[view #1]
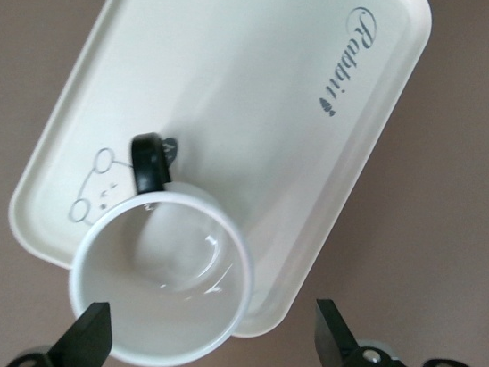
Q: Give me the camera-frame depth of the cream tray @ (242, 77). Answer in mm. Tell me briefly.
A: About 262 mm from the camera.
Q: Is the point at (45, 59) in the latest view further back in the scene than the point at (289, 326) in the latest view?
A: No
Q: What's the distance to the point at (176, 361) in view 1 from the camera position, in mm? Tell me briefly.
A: I'd say 190 mm.
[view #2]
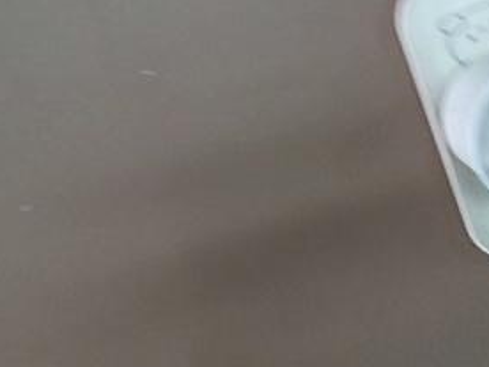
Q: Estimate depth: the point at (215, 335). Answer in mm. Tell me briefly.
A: The depth is 524 mm.
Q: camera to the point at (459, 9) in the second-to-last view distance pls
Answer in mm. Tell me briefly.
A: The depth is 285 mm.
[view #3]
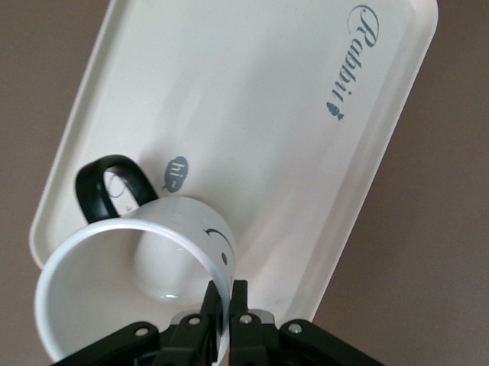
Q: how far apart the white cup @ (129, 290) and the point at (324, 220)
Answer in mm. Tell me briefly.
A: Somewhere around 152 mm.
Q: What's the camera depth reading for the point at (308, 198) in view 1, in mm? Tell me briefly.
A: Its depth is about 282 mm.
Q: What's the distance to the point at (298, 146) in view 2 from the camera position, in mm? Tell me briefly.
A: Looks like 489 mm.
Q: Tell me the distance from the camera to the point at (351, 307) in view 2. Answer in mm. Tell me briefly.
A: That's 519 mm.
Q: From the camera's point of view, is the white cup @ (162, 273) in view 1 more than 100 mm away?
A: Yes
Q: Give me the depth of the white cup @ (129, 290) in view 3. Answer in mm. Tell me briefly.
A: About 197 mm.
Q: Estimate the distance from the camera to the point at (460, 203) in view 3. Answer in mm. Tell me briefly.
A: Roughly 246 mm.
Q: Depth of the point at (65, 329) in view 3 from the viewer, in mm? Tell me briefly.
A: Approximately 141 mm.
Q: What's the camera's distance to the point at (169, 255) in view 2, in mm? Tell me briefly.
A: About 508 mm from the camera.
